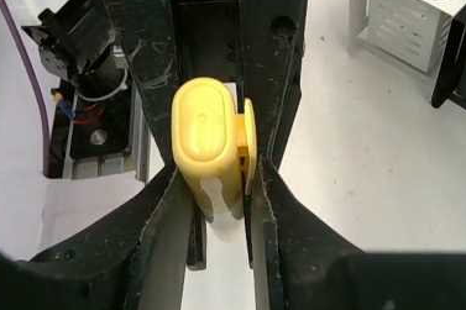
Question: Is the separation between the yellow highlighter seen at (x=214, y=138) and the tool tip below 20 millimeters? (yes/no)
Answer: No.

